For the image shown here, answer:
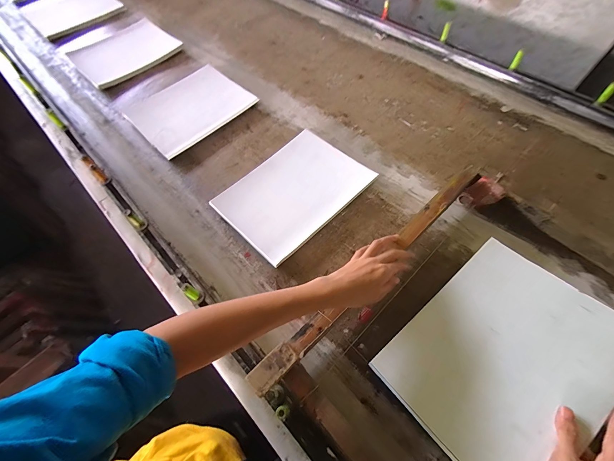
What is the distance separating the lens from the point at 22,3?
105.8 centimetres

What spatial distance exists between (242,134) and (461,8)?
2.975 feet

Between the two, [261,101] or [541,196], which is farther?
[261,101]

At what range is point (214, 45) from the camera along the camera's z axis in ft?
2.911

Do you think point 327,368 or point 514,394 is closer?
point 514,394

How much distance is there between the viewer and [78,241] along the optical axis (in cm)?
176.7

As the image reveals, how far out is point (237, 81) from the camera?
0.784 m

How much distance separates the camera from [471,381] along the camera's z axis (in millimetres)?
365

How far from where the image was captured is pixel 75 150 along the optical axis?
0.689m

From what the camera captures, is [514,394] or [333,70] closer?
[514,394]

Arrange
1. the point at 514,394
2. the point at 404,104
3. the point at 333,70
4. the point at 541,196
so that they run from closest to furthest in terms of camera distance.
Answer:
the point at 514,394 → the point at 541,196 → the point at 404,104 → the point at 333,70

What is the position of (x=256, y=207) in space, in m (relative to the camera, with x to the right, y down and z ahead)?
(-0.100, -0.045, 0.563)

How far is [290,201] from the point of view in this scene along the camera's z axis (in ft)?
1.857

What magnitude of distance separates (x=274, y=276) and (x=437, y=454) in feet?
1.105

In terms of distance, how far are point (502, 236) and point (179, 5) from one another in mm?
1257

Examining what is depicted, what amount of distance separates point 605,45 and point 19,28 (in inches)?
73.02

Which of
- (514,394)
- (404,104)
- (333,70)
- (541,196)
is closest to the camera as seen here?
(514,394)

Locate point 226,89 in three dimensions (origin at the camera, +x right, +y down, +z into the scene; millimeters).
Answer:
(-204, -357, 725)

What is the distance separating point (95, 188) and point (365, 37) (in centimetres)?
83.0

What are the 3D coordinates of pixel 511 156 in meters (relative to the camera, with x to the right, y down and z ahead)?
(0.428, -0.154, 0.597)

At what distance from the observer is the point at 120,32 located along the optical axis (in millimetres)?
942

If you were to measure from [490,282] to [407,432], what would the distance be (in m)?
0.235

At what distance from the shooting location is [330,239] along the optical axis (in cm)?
52.8
